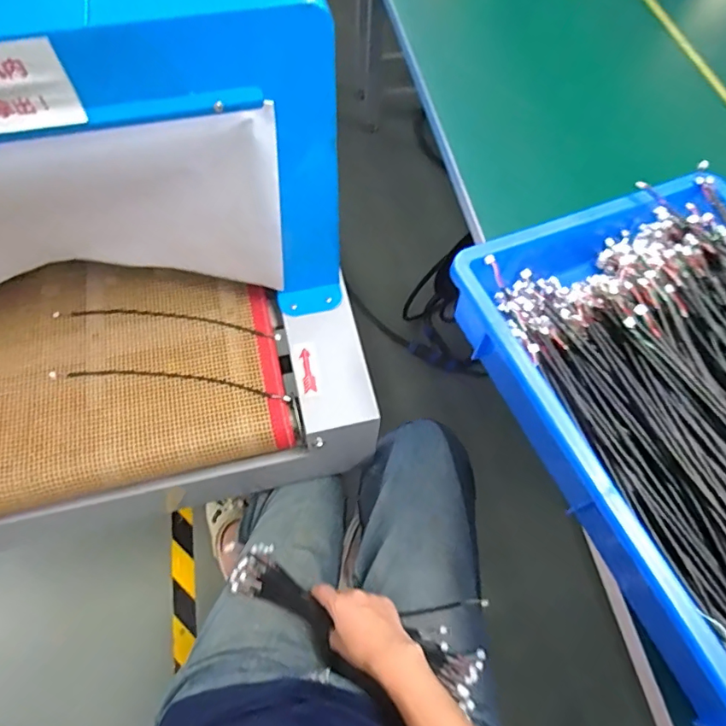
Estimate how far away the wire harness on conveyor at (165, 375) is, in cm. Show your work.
Endpoints: (69, 372), (291, 398)
Real span ≈ 26.2 cm
Span in the image = √((291 - 69)² + (398 - 372)²) = 224 px
Focal length ≈ 500 px
Distance from the camera = focal length · real span / span in the image = 500 · 26.2 / 224 = 58.5 cm
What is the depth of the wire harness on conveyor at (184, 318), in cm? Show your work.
Endpoints: (74, 311), (275, 334)
Real span ≈ 25.2 cm
Span in the image = √((275 - 74)² + (334 - 311)²) = 202 px
Distance from the camera = focal length · real span / span in the image = 500 · 25.2 / 202 = 62.4 cm
